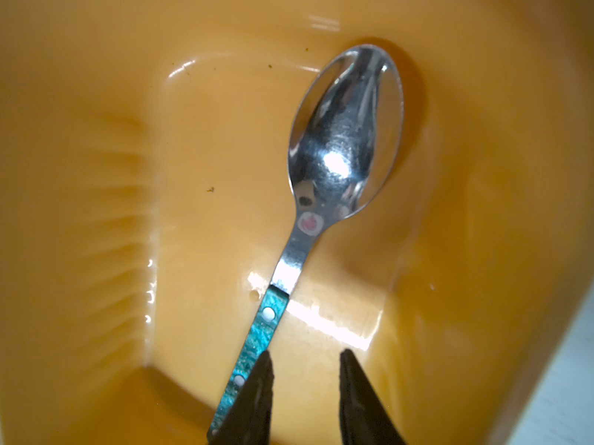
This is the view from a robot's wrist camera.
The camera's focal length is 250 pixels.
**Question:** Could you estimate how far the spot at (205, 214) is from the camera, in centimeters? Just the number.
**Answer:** 12.7

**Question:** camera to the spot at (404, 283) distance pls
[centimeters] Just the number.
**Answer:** 11.3

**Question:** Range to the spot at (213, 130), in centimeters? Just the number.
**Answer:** 11.5

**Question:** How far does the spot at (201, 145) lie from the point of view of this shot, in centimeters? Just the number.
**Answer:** 11.8

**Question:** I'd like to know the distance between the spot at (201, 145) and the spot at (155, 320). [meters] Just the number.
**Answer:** 0.106

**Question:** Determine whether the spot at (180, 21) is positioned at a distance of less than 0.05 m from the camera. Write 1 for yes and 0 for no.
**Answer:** 0

